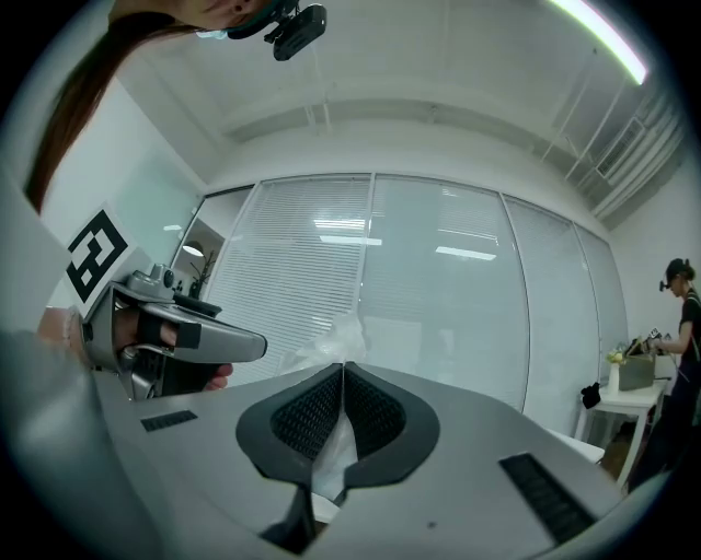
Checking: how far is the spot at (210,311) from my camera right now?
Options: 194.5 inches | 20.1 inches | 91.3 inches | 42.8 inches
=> 20.1 inches
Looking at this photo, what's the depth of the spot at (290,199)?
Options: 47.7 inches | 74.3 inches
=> 47.7 inches
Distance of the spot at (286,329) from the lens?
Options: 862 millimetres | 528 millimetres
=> 862 millimetres
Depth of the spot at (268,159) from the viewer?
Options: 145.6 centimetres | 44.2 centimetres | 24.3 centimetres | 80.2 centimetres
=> 145.6 centimetres
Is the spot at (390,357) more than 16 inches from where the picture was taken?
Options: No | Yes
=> Yes
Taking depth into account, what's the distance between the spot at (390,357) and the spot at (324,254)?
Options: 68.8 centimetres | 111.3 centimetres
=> 68.8 centimetres
